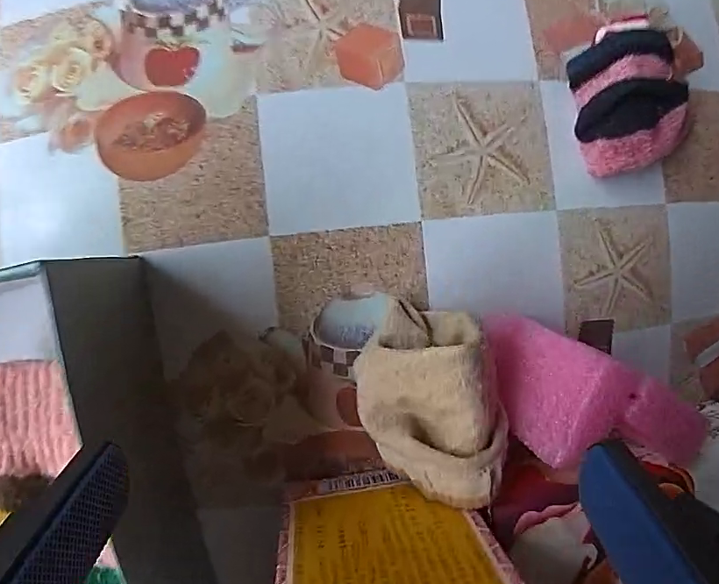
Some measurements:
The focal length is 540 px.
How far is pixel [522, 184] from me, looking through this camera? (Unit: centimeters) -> Roughly 23.6 cm.
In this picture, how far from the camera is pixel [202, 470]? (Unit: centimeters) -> Roughly 23.6 cm.
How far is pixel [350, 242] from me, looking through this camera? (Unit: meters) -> Roughly 0.232 m.
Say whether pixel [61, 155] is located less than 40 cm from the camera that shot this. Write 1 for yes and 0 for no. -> 1
